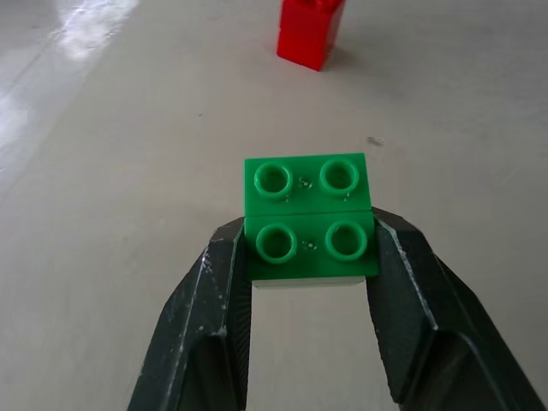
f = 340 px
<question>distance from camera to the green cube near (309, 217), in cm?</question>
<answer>8.6 centimetres</answer>
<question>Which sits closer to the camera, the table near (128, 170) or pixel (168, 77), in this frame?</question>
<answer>the table near (128, 170)</answer>
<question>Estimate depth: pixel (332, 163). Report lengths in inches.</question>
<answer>3.4 inches</answer>
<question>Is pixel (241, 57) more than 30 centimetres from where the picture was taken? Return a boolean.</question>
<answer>false</answer>
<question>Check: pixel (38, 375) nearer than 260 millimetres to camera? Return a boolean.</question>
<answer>true</answer>
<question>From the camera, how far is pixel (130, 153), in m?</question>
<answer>0.170 metres</answer>
